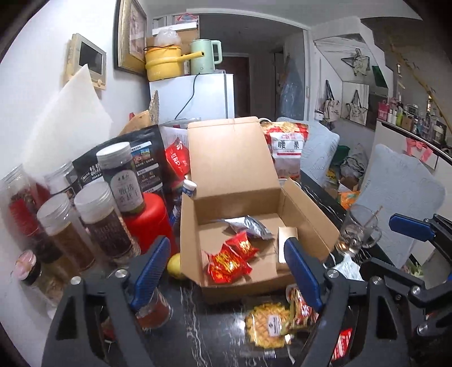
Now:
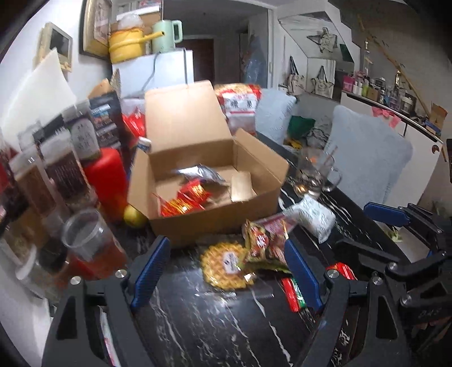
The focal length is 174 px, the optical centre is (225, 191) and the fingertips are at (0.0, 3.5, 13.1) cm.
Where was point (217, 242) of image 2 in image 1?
[261, 303]
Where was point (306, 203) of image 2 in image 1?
[347, 267]
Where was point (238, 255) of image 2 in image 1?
[282, 319]
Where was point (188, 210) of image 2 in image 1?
[235, 269]
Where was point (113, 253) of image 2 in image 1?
[159, 310]
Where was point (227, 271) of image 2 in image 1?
[270, 334]
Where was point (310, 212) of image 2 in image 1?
[350, 276]
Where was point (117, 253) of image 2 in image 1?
[162, 309]
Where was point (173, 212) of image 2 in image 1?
[220, 269]
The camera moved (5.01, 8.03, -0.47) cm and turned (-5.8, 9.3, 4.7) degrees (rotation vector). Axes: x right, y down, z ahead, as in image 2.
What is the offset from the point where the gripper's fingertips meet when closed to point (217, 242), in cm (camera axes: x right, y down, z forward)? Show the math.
Match in image 1: (261, 303)
Lens distortion: too large to triangulate
Depth by eye ≈ 28.8 cm
Right of the camera ≈ -1.3 cm
Down from the camera ≈ 8.9 cm
From the fingertips = (right, down, depth) − fingertips = (-1.3, 8.9, 28.8) − (0.0, 3.5, 13.1) = (-1.3, 5.4, 15.7) cm
Is that point where the fingertips would close? no
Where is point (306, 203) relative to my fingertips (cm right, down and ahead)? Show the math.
Match in image 1: (347, 267)
Lens distortion: too large to triangulate
Depth by eye ≈ 31.5 cm
Right of the camera ≈ 16.0 cm
Down from the camera ≈ 2.4 cm
From the fingertips = (right, down, depth) − fingertips = (16.0, 2.4, 31.5) − (0.0, 3.5, 13.1) = (16.0, -1.1, 18.4) cm
Is that point where the fingertips would close? no
